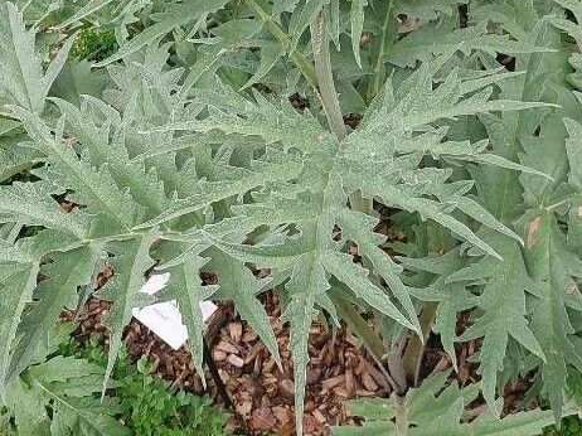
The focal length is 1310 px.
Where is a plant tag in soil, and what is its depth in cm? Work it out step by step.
Pixel: (168, 314)
Endpoints: (141, 290), (187, 333)
Span in the image = sqrt((187 - 141)^2 + (333 - 290)^2) = 63 px
Actual span: about 7.0 cm
Depth = focal length * actual span / span in the image = 1310 * 7.0 / 63 = 145.6 cm
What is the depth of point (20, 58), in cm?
119.2
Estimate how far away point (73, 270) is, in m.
1.103
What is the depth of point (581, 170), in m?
1.223
